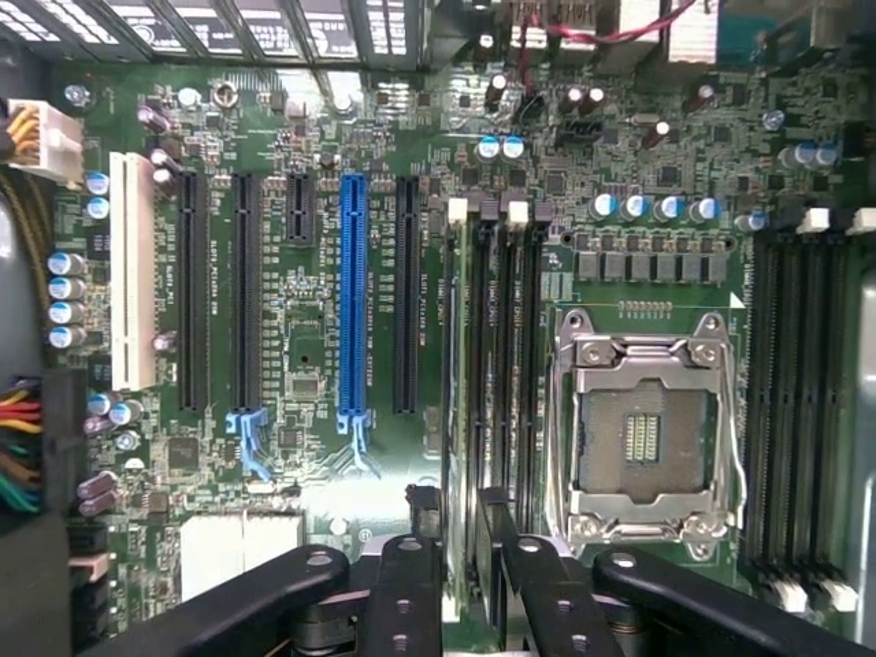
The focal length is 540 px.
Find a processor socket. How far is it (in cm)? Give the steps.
Position in the image: (639, 437)
Edge pixels: (643, 539), (649, 335)
Span in the image = √((649 − 643)² + (539 − 335)²) = 204 px
Actual span ≈ 8.3 cm
Depth = focal length × actual span ÷ span in the image = 540 × 8.3 ÷ 204 = 22.0 cm
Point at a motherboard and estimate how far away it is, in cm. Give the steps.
Position in the image: (278, 342)
Edge pixels: (57, 348), (750, 350)
Span in the image = √((750 − 57)² + (350 − 348)²) = 693 px
Actual span ≈ 27.6 cm
Depth = focal length × actual span ÷ span in the image = 540 × 27.6 ÷ 693 = 21.5 cm
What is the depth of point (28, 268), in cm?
20.0
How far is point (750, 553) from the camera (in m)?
0.22
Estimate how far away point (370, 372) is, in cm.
21.4
